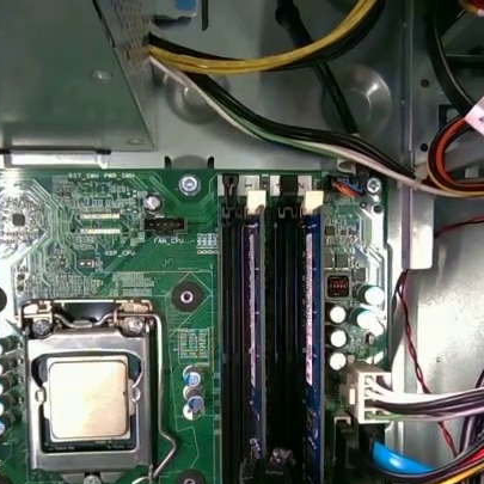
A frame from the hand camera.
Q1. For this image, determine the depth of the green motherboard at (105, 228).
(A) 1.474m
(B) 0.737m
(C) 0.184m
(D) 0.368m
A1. C

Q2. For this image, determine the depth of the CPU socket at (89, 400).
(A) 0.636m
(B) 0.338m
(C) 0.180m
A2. C

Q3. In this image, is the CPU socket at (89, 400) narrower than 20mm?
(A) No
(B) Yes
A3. A

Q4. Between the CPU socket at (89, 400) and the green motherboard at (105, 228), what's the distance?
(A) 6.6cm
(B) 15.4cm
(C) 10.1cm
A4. A

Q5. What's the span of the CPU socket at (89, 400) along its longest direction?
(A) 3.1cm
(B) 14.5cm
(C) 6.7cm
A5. C

